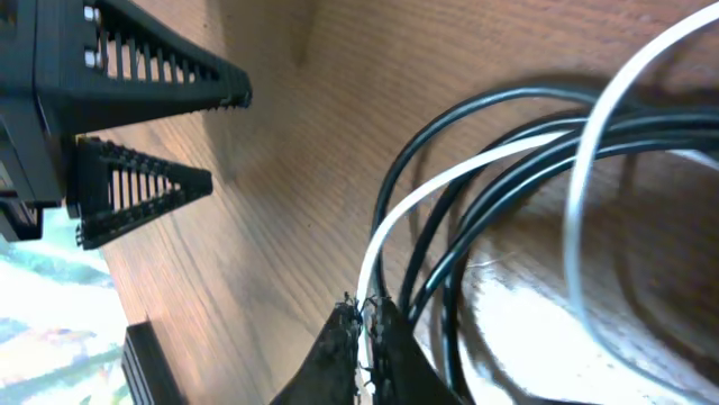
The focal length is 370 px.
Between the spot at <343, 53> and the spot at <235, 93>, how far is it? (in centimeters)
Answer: About 5.2 cm apart.
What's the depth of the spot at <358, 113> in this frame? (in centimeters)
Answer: About 15.8 cm from the camera.
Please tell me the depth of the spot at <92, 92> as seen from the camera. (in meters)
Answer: Close to 0.118 m.
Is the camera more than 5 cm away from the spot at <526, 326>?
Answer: yes
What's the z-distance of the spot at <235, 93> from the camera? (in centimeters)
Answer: That's 16.6 cm.
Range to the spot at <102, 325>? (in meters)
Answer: Roughly 0.803 m from the viewpoint.
